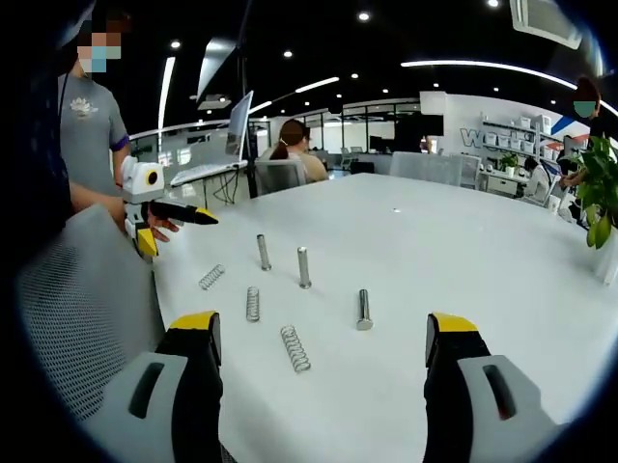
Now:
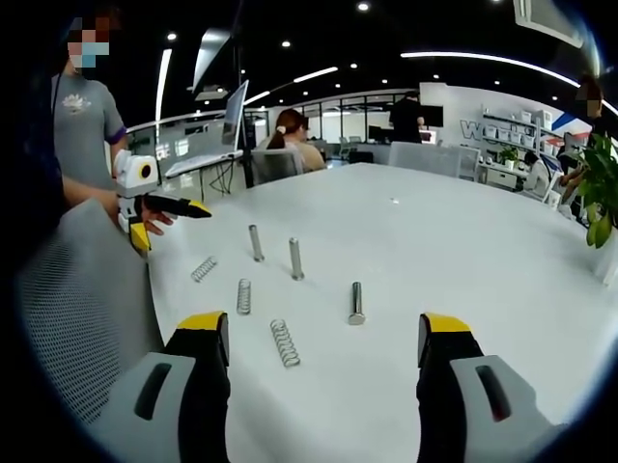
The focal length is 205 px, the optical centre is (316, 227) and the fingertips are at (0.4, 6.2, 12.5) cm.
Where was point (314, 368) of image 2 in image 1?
[323, 373]
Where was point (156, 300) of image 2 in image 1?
[163, 307]
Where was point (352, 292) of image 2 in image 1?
[359, 298]
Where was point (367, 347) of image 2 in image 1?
[375, 351]
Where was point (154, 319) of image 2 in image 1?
[162, 326]
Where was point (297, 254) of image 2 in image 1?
[305, 263]
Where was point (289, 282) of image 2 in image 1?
[297, 290]
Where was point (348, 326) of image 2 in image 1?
[355, 331]
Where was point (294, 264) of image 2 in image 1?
[301, 273]
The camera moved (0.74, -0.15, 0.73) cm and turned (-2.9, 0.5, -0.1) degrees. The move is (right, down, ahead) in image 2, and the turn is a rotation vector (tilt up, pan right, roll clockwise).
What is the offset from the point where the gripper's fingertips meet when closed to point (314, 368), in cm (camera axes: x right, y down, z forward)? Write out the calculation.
Match in image 1: (323, 373)
Lens distortion: too large to triangulate
Depth by eye: about 14.7 cm
Right of the camera: about -0.2 cm
Down from the camera: about 12.3 cm
Offset = (right, down, depth) - fingertips = (-0.2, 12.3, 14.7) - (0.4, 6.2, 12.5) = (-0.6, 6.1, 2.2) cm
Is that point where the fingertips would close? no
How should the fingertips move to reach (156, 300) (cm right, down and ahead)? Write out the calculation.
Match in image 1: (163, 307)
Lens distortion: too large to triangulate
Depth by eye: about 21.5 cm
Right of the camera: about -23.2 cm
Down from the camera: about 10.6 cm
Offset = (right, down, depth) - fingertips = (-23.2, 10.6, 21.5) - (0.4, 6.2, 12.5) = (-23.6, 4.4, 9.0) cm
Is that point where the fingertips would close? no
